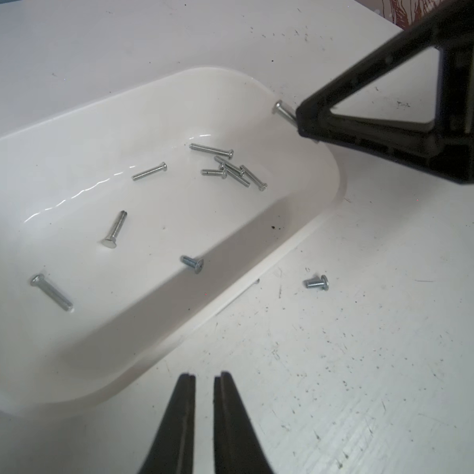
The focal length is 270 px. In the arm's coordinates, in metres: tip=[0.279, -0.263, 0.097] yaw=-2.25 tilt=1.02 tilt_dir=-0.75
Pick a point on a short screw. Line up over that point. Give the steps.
Short screw: at (315, 283)
Going straight down, the gripper lands at: (190, 393)
Gap right in the picture ≈ 0.101 m
Gap up in the picture ≈ 0.074 m
Picture right, in the arm's axes = (cos(yaw), sin(yaw)) = (cos(-2.25), sin(-2.25)) = (-0.628, -0.778)
Picture up, in the arm's axes = (-sin(yaw), cos(yaw)) = (0.778, -0.628)
Move = gap right * picture right + gap up * picture up = 0.101 * (-0.628, -0.778) + 0.074 * (0.778, -0.628) = (-0.006, -0.125) m
New position = tip + move = (0.279, -0.263) + (-0.006, -0.125) = (0.273, -0.388) m
Distance to move = sqrt((-0.006)^2 + (-0.125)^2) = 0.125 m
Lined up to begin with (within 0.02 m)? 0.125 >= 0.02, so no
